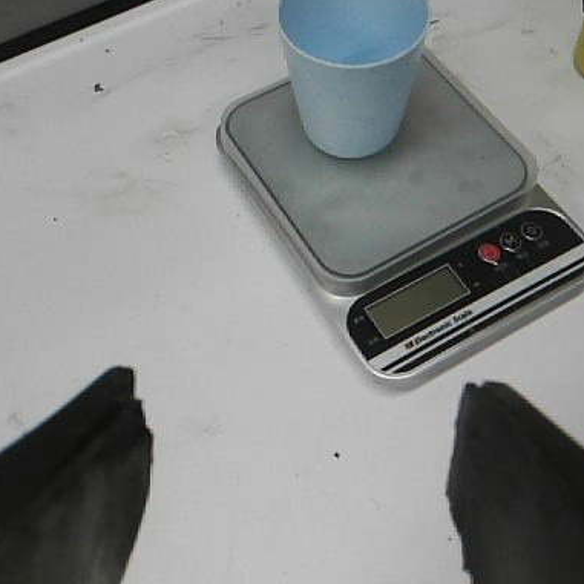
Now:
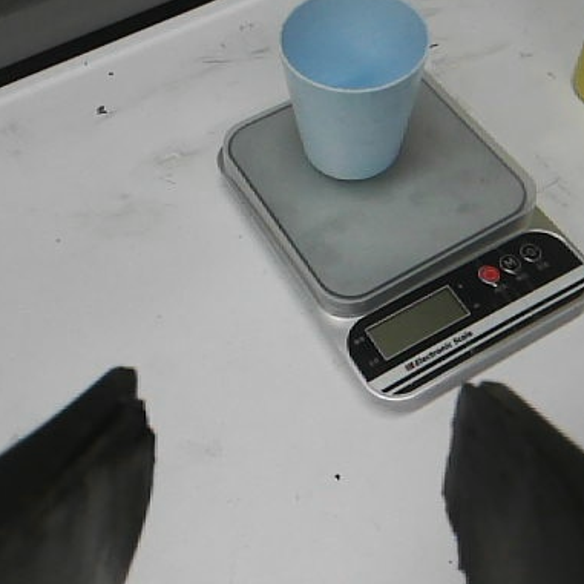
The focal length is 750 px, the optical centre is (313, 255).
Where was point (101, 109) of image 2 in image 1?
[98, 86]
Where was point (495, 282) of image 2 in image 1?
[496, 261]
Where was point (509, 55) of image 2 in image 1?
[511, 32]
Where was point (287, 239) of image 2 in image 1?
[286, 218]
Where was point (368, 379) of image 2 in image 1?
[367, 358]
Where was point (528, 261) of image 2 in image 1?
[528, 239]
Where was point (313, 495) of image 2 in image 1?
[312, 473]
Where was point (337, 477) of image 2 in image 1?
[337, 455]
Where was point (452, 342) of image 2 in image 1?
[452, 321]
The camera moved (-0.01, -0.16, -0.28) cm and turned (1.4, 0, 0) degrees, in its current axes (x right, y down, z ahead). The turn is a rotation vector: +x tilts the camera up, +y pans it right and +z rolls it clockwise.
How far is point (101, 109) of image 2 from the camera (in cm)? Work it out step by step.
Match in image 1: (98, 86)
Lens distortion: small
With the camera's turn undone = (98, 86) rotated by (-1.4, 0, 0) degrees = (99, 105)
Parallax in y = 105 − 109 = -4 px, too small to triangulate
Depth ≈ 51.9 cm
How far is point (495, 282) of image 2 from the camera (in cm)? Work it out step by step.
Match in image 1: (496, 261)
Lens distortion: small
With the camera's turn undone = (496, 261) rotated by (-1.4, 0, 0) degrees = (496, 279)
Parallax in y = 279 − 282 = -3 px, too small to triangulate
Depth ≈ 40.8 cm
